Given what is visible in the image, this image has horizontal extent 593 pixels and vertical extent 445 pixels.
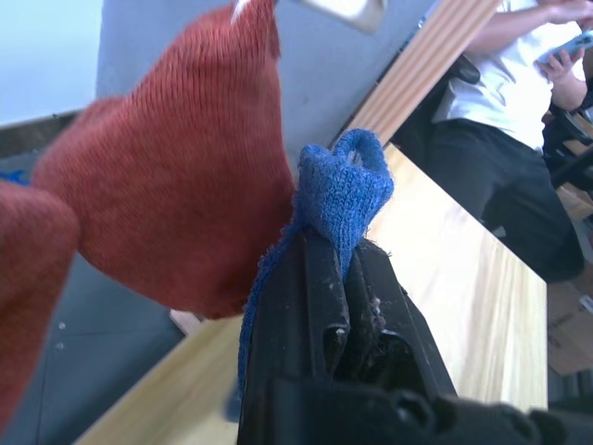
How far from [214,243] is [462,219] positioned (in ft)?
1.538

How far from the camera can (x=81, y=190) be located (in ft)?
0.295

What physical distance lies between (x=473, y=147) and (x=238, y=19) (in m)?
1.024

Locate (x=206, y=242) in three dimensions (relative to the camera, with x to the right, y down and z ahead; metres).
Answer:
(-0.026, 0.006, 0.109)

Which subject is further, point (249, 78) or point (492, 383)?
point (492, 383)

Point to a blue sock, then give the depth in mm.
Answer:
(342, 190), 75 mm

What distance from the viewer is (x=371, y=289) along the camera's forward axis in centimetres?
6.8

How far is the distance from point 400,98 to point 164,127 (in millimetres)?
350

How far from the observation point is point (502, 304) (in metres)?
0.415

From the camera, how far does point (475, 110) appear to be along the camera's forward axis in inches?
38.99

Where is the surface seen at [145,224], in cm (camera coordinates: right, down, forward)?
(-4.0, 0.1, 9.8)

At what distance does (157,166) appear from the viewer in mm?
92

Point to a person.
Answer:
(519,112)

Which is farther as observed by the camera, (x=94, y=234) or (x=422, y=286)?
(x=422, y=286)

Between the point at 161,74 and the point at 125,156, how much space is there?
22 mm

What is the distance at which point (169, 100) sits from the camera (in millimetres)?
86

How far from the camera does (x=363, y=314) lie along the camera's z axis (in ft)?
0.215

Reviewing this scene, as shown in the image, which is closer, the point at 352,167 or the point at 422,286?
the point at 352,167

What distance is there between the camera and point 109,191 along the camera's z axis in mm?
92
